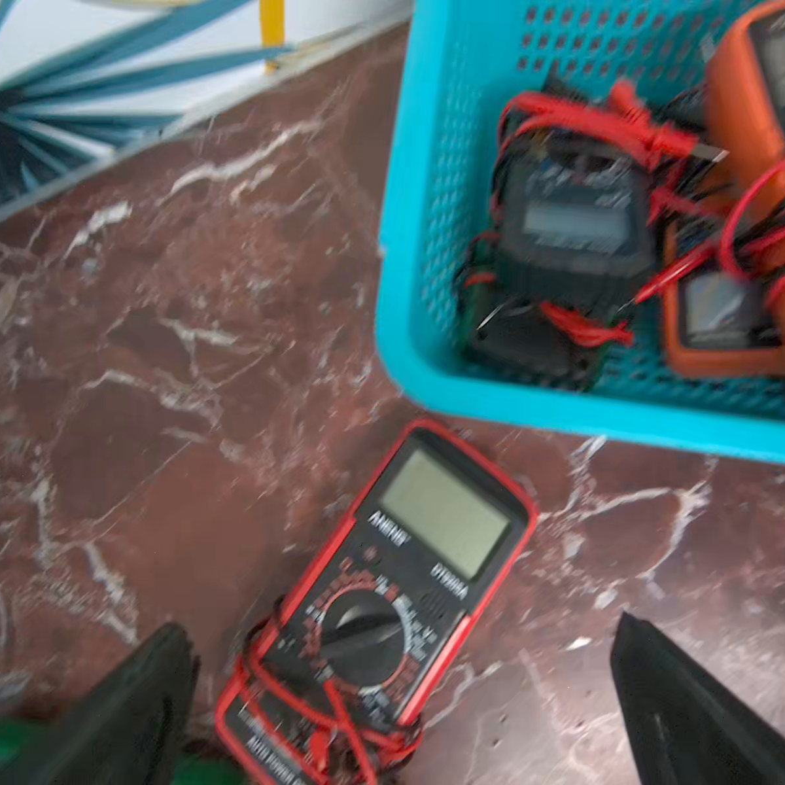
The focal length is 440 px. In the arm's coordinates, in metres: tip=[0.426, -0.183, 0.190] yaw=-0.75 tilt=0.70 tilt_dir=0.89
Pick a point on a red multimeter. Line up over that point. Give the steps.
Red multimeter: pixel (389, 598)
Where the gripper would land: (418, 558)
Error right in the image ≈ -0.016 m
Error up in the image ≈ -0.019 m
Image right, in the arm's axes = (cos(yaw), sin(yaw)) = (cos(-0.75), sin(-0.75)) = (0.732, -0.682)
Image up, in the arm's axes = (-sin(yaw), cos(yaw)) = (0.682, 0.732)
Move = error right × image right + error up × image up = -0.016 × (0.732, -0.682) + (-0.019) × (0.682, 0.732) = (-0.025, -0.003) m
New position = tip + move = (0.426, -0.183) + (-0.025, -0.003) = (0.401, -0.186) m
Length of the move = √((-0.025)² + (-0.003)²) = 0.025 m
Lined up before moving (within 0.02 m)? 0.025 ≥ 0.02, so no
